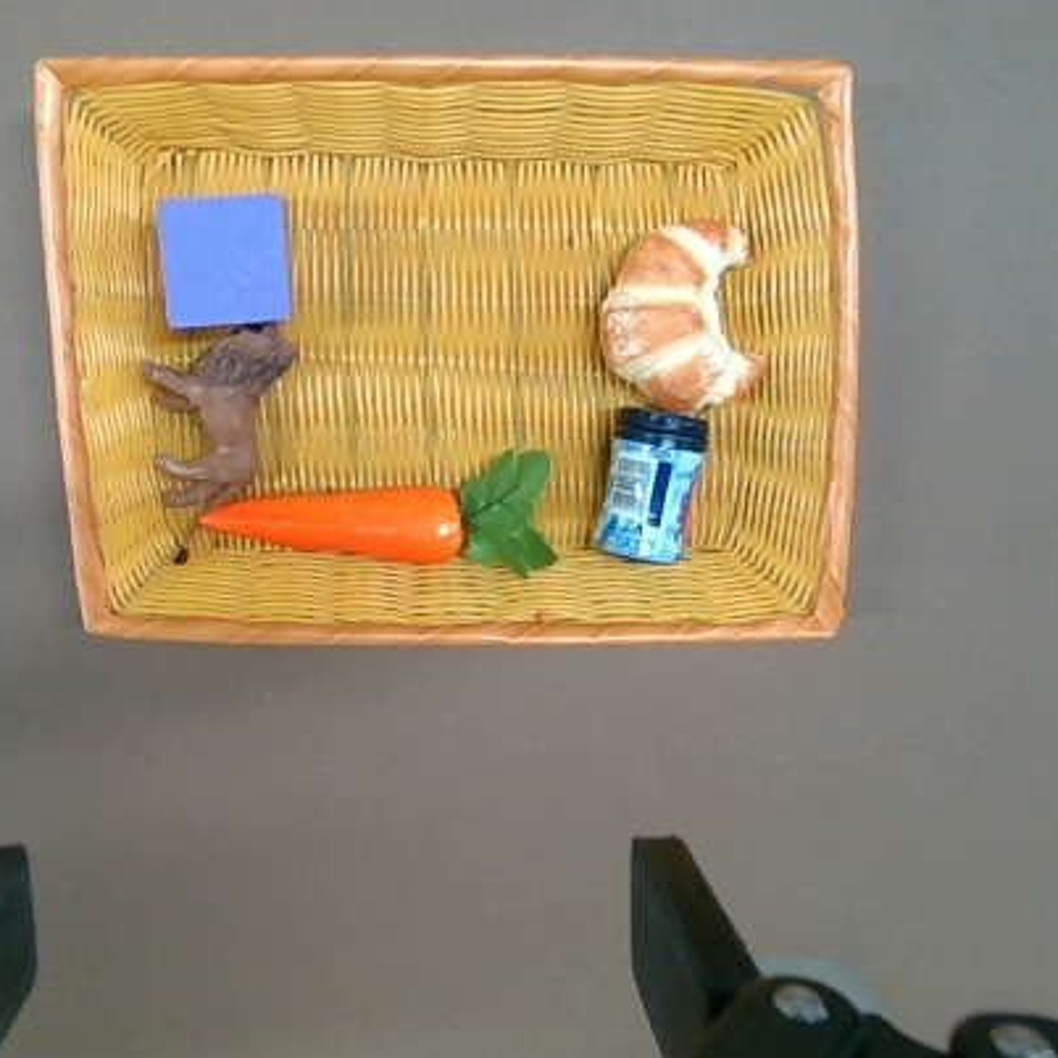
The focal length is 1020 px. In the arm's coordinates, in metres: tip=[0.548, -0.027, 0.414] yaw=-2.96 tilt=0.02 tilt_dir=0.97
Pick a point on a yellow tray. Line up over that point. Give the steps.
Yellow tray: at (448, 80)
Going straight down, the gripper lands at: (388, 502)
Gap right in the image ≈ 0.031 m
Gap up in the image ≈ 0.208 m
Image right, in the arm's axes = (cos(yaw), sin(yaw)) = (cos(-2.96), sin(-2.96)) = (-0.984, -0.181)
Image up, in the arm's axes = (-sin(yaw), cos(yaw)) = (0.181, -0.984)
Move = gap right × image right + gap up × image up = 0.031 × (-0.984, -0.181) + 0.208 × (0.181, -0.984) = (0.007, -0.210) m
Goal = tip + move = (0.548, -0.027) + (0.007, -0.210) = (0.555, -0.237) m
Length of the move = √(0.007² + (-0.210)²) = 0.210 m
Lined up before moving (within 0.02 m)? 0.210 ≥ 0.02, so no
